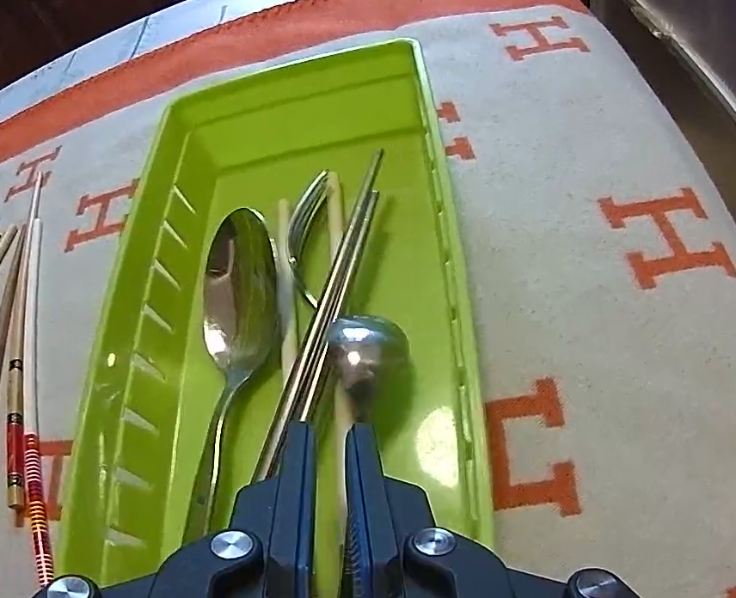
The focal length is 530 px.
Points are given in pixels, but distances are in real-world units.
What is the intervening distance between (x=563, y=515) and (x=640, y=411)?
0.138ft

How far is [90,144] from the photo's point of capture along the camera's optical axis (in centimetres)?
31.4

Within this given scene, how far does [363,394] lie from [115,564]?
96 mm

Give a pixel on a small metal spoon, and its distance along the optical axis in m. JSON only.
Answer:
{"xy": [371, 354], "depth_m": 0.162}

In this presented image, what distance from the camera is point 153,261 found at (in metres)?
0.19

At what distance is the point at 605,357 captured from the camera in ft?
0.54

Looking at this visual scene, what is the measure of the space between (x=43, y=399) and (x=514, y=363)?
0.667 feet

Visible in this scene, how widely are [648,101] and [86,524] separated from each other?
0.965 feet

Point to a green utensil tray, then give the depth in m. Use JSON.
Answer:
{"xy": [180, 203], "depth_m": 0.216}

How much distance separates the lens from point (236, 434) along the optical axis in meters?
0.17

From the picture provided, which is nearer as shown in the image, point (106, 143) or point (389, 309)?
point (389, 309)

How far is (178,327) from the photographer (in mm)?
198

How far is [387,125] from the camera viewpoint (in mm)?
236

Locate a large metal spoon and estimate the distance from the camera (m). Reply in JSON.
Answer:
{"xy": [236, 298], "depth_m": 0.180}

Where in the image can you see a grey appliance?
(732, 7)

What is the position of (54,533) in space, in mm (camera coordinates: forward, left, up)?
(169, 125, -95)

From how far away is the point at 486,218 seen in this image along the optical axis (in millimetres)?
205

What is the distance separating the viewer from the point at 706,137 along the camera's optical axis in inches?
23.46

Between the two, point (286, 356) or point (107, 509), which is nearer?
point (107, 509)

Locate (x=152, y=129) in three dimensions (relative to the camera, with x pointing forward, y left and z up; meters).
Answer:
(0.300, 0.134, 0.108)

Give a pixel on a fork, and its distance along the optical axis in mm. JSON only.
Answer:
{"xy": [299, 227], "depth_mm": 209}

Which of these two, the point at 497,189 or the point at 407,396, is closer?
the point at 407,396
